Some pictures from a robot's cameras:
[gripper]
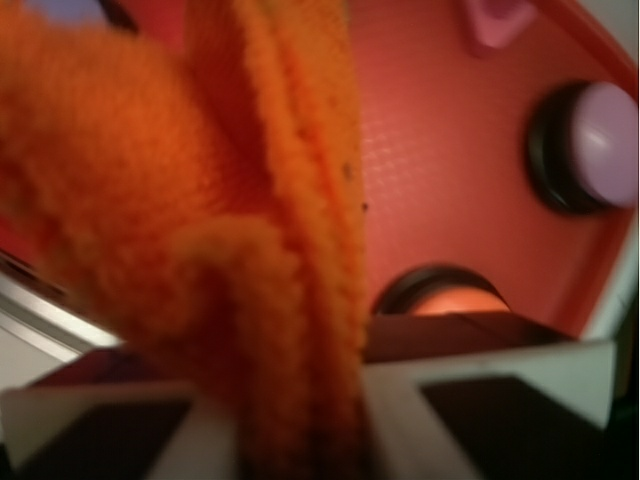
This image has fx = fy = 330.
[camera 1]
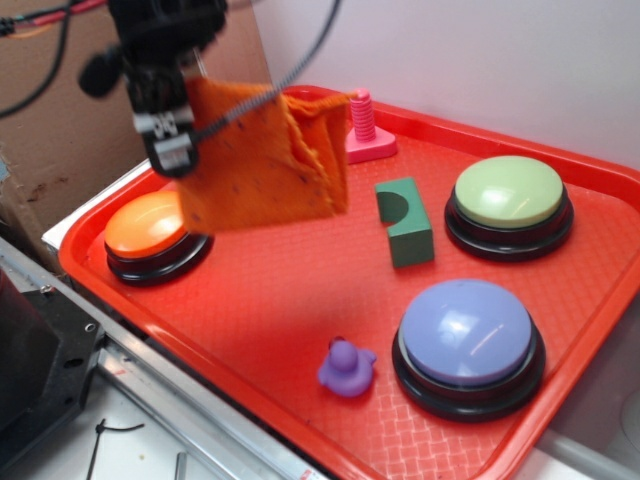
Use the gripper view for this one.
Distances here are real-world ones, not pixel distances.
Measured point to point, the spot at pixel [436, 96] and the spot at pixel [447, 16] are 0.05m apart.
